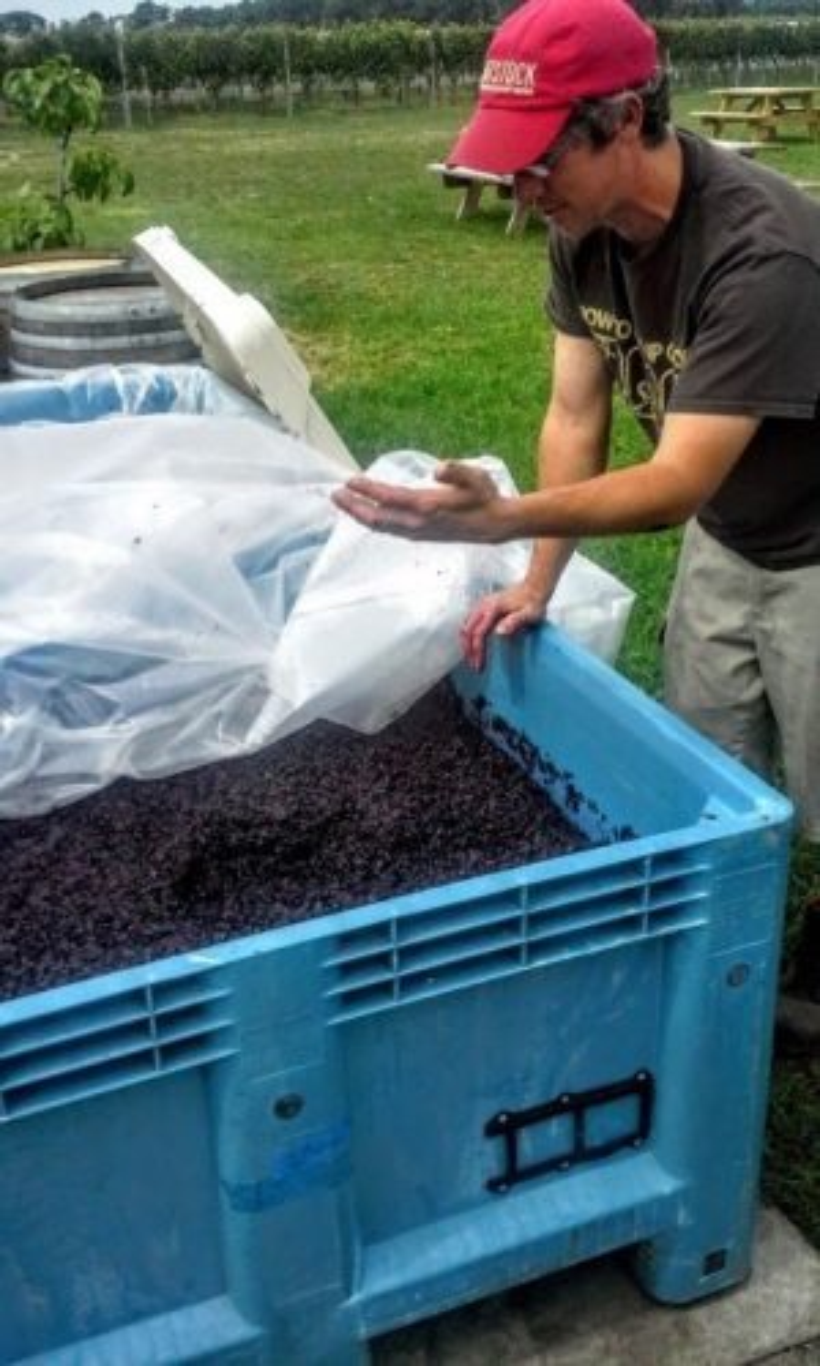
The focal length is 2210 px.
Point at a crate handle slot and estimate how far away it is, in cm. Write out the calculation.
Pixel: (578, 1129)
Edges: (487, 1181), (654, 1094)
Size in the image = √((654 - 487)² + (1181 - 1094)²) = 188 px
True size ≈ 21.9 cm
Depth = focal length × true size / size in the image = 2210 × 21.9 / 188 = 257.4 cm
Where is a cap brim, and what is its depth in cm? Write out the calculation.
Pixel: (507, 137)
Edges: (449, 157), (567, 118)
Size in the image = √((567 - 449)² + (157 - 118)²) = 124 px
True size ≈ 14.0 cm
Depth = focal length × true size / size in the image = 2210 × 14.0 / 124 = 249.5 cm
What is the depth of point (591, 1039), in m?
2.55
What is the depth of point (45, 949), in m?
2.80
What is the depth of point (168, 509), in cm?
322.5
